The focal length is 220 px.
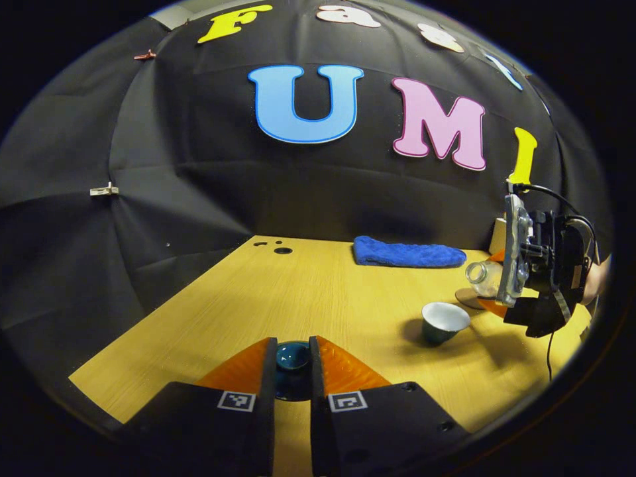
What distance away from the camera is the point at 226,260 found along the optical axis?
576mm

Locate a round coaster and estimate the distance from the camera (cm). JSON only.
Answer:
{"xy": [470, 299], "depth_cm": 37.7}

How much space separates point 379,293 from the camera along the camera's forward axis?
43.6cm

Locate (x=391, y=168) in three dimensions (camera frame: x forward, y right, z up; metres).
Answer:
(0.611, 0.232, 0.245)

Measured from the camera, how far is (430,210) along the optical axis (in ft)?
2.159

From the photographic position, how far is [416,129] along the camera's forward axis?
1.749 feet

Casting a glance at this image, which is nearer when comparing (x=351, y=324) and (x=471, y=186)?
(x=351, y=324)

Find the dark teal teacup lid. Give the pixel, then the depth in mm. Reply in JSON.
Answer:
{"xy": [292, 357], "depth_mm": 113}

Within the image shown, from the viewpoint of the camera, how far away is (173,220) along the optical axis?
0.621m

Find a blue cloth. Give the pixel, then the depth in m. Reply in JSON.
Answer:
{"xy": [407, 252], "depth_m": 0.658}

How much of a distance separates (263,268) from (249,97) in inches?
23.09

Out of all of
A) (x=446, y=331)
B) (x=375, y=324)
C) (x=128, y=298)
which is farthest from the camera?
(x=128, y=298)

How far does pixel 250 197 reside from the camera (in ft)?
2.269

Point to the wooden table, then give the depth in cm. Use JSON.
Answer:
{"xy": [289, 291], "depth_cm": 42.6}

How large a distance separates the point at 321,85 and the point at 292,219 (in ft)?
1.716

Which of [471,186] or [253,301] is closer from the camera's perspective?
[253,301]

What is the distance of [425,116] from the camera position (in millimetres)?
505

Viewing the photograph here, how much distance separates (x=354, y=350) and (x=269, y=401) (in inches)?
9.18

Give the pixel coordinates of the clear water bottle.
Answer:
(483, 277)

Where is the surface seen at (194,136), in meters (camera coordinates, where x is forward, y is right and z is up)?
(0.553, -0.397, 0.393)

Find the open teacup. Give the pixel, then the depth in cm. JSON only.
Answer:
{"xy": [444, 321], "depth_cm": 27.6}

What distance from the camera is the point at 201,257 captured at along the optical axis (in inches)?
29.27

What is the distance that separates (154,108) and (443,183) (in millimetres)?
1016
